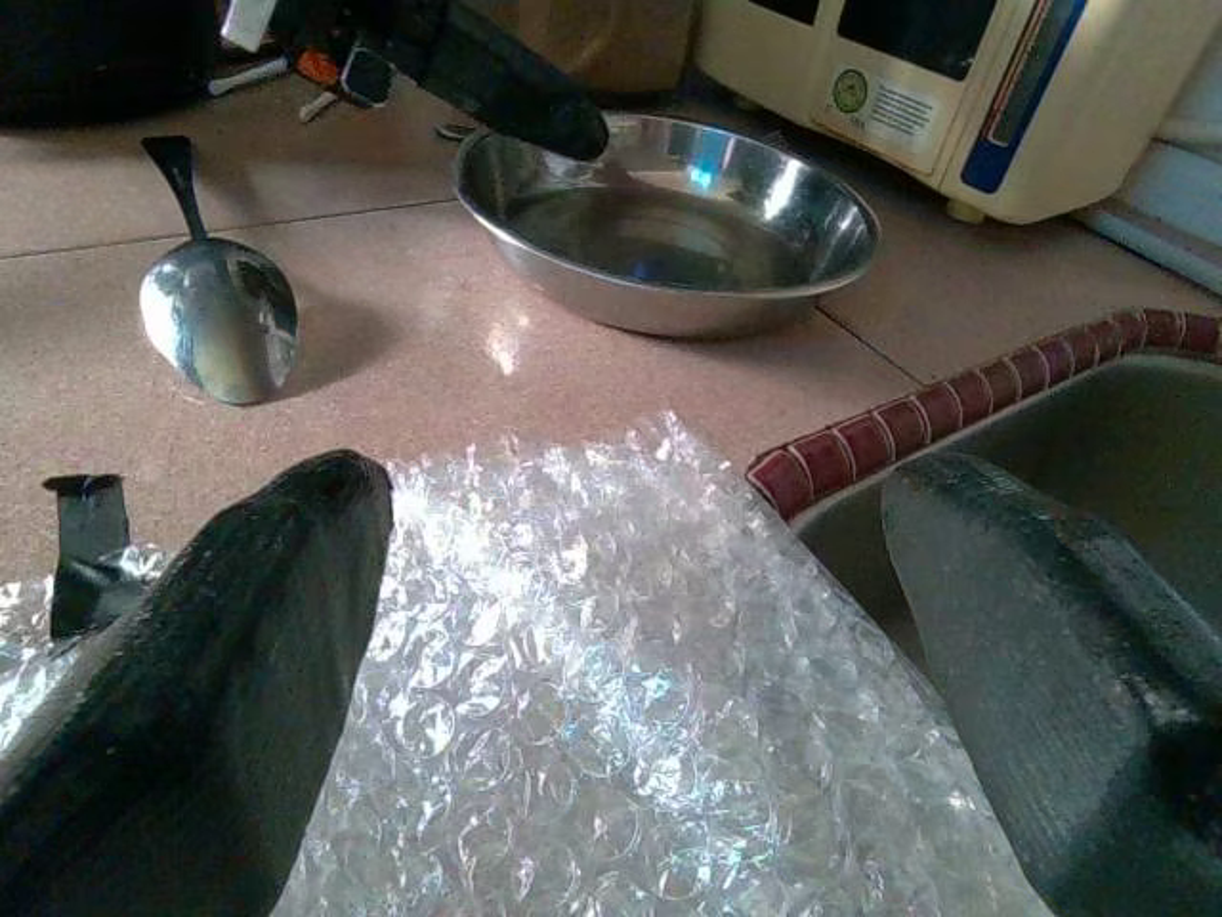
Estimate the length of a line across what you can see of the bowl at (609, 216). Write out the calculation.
True span ≈ 14.9 cm
Edge pixels: (456, 191), (869, 260)
Span in pixels = sqrt((869 - 456)^2 + (260 - 191)^2) = 419 px
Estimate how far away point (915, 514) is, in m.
0.093
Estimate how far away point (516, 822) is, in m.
0.120
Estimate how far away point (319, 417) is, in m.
0.220
